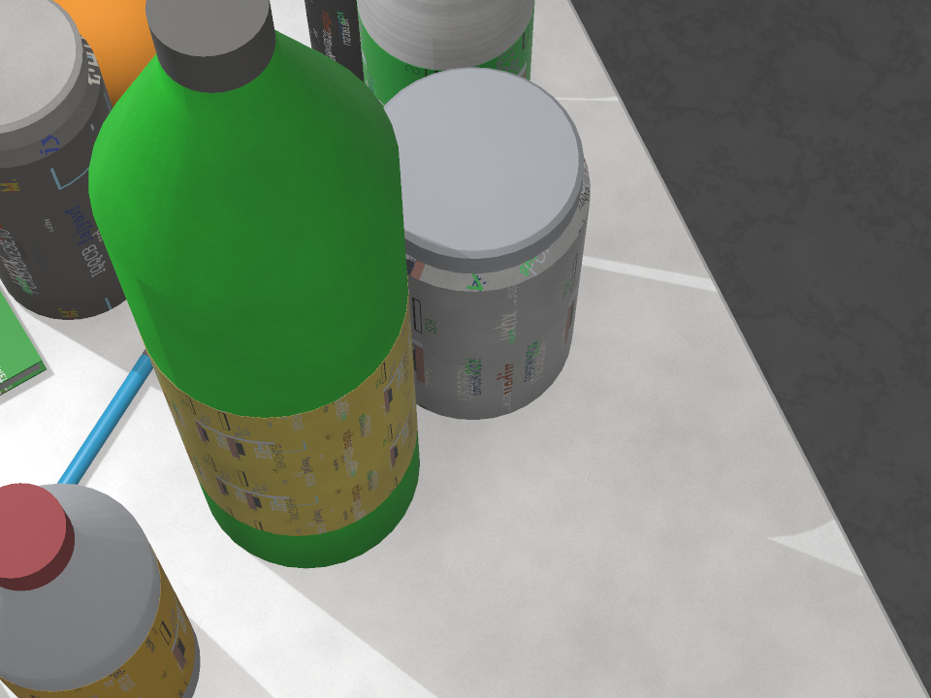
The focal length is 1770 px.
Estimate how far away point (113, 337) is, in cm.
73.4
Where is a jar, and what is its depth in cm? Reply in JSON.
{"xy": [489, 237], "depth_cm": 59.3}
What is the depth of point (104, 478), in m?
0.708
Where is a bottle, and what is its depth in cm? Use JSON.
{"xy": [267, 277], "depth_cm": 47.6}
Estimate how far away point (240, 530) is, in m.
0.671
